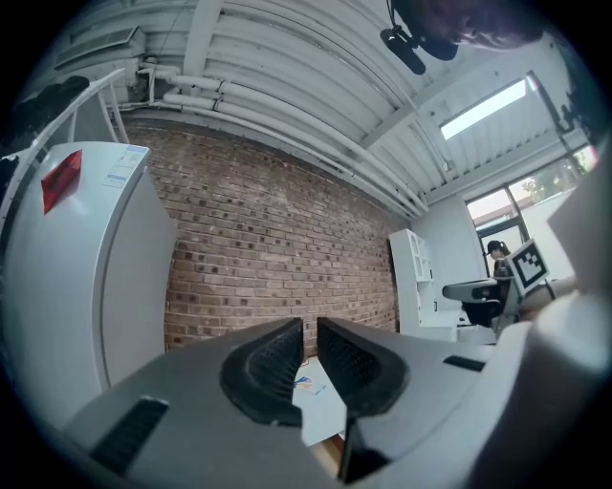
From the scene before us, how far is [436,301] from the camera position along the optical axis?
1805mm

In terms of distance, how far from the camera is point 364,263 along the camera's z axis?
143.9cm

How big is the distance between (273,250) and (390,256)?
5.135ft

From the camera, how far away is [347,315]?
113.4cm

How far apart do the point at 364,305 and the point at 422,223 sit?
7.695ft

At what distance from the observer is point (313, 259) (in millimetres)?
1124

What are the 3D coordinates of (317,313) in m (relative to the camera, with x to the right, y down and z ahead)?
(0.079, 0.521, 1.004)

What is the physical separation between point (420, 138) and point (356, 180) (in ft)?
3.585

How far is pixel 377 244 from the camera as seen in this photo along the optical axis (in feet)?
5.457

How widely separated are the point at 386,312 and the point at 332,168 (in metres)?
1.833

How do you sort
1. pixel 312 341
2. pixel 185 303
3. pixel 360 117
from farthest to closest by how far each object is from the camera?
pixel 360 117 → pixel 312 341 → pixel 185 303

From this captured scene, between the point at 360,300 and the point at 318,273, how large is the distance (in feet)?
1.755

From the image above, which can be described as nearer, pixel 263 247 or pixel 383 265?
pixel 263 247

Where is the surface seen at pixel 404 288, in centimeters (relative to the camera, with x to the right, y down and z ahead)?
(114.3, 53.5, 147.6)

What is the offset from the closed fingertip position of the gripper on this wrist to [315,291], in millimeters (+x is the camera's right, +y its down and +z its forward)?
(50, 308, 937)

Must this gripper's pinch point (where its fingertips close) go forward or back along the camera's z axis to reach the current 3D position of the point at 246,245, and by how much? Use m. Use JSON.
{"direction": "forward", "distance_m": 0.779}

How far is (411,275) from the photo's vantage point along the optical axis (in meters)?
1.432

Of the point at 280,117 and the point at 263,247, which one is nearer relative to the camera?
the point at 263,247

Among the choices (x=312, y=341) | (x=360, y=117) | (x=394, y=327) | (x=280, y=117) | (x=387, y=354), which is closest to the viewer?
(x=387, y=354)

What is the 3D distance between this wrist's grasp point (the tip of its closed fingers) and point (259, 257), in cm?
86.6

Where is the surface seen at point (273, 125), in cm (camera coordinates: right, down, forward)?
(-28.4, -101.3, 100.9)

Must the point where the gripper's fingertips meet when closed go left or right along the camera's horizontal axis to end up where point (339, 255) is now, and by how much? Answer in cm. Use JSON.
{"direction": "right", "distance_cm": 28.9}

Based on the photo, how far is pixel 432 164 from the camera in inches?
66.90

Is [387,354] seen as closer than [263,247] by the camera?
Yes

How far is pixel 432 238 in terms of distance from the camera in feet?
7.325

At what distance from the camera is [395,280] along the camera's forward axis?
66.02 inches

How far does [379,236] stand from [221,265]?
174.4 centimetres
